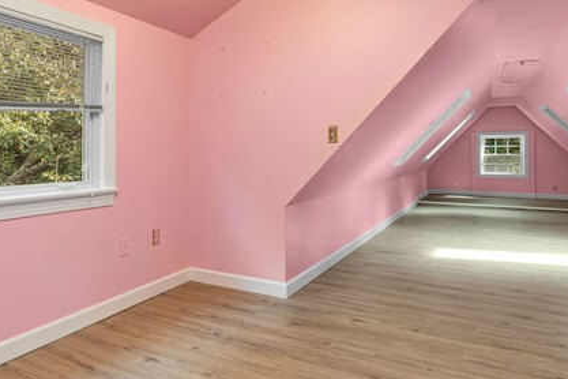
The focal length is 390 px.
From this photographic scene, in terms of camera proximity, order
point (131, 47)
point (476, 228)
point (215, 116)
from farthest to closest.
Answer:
point (476, 228), point (215, 116), point (131, 47)

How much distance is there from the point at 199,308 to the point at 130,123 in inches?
54.1

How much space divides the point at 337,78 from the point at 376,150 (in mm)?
1191

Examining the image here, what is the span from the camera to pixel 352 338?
94.7 inches

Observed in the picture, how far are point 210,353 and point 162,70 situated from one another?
1.98 metres

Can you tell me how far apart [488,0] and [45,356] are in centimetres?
321

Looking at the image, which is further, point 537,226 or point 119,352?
point 537,226

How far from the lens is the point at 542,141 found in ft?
27.1

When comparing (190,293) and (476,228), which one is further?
(476,228)

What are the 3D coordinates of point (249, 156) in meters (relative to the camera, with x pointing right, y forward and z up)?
(-0.26, 2.98, 0.27)

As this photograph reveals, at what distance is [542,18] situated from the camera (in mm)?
2669

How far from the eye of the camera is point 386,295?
3.12 m

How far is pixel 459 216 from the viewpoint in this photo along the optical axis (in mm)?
6679

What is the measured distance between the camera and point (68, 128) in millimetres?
2423

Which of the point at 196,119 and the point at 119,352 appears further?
the point at 196,119

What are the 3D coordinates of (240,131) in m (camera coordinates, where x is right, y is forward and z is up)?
(-0.34, 2.99, 0.46)

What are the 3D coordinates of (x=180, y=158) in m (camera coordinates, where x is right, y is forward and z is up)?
(-0.84, 3.15, 0.26)

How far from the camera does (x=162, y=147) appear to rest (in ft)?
9.73

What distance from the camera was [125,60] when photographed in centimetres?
259

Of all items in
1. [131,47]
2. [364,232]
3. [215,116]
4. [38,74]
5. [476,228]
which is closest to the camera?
[38,74]

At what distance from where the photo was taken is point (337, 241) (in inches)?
157

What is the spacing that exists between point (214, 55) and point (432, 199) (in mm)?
6833

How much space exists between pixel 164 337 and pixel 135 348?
0.58 ft
